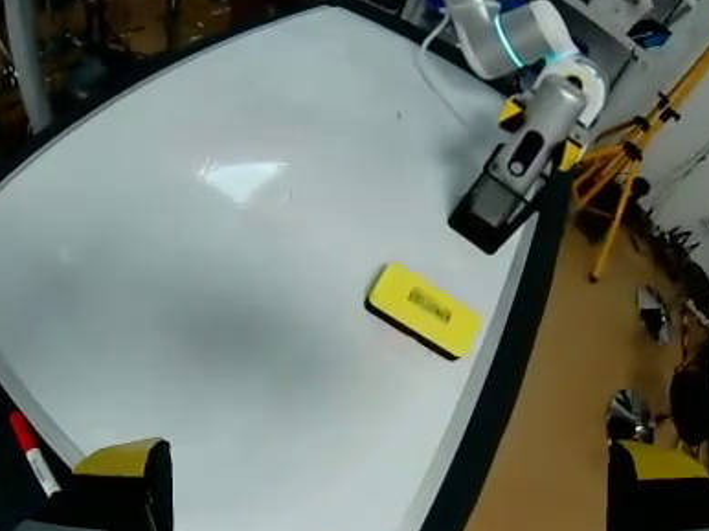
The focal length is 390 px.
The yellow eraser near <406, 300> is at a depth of 365 millimetres.
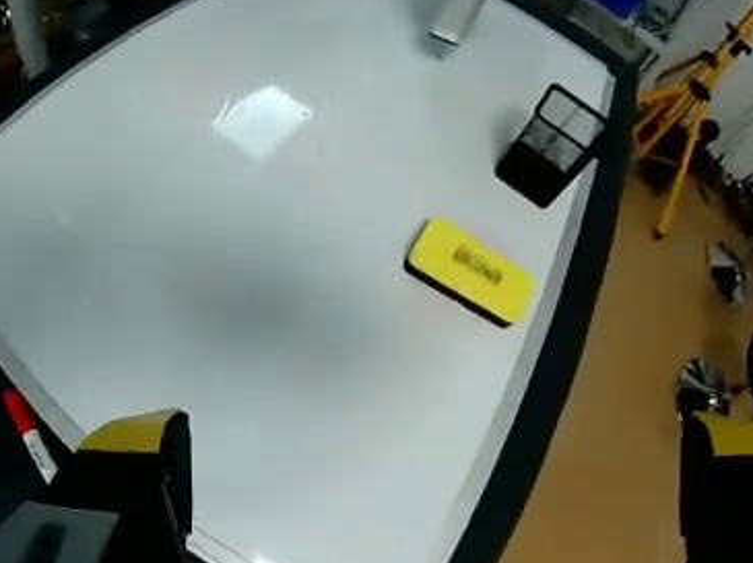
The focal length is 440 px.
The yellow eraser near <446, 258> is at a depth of 362 millimetres.
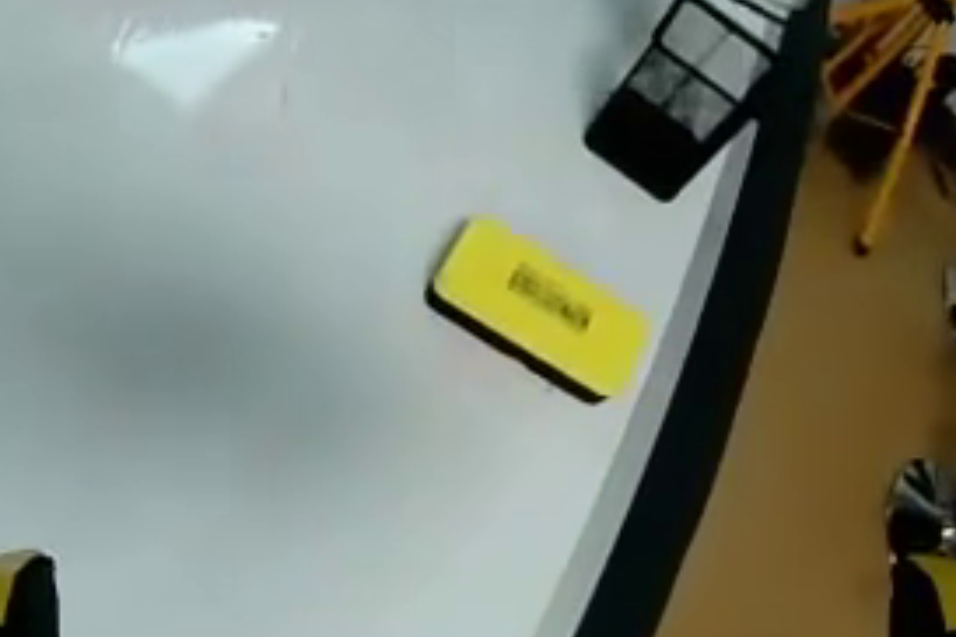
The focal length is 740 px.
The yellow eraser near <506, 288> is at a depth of 365 millimetres.
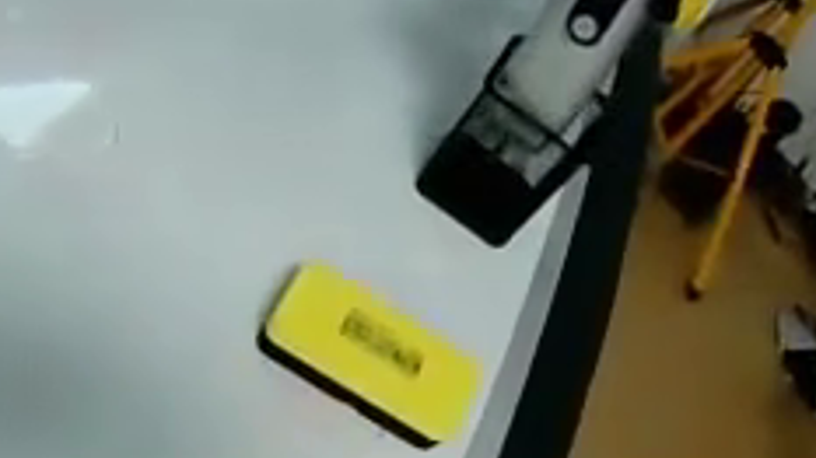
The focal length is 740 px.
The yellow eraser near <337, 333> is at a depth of 365 millimetres.
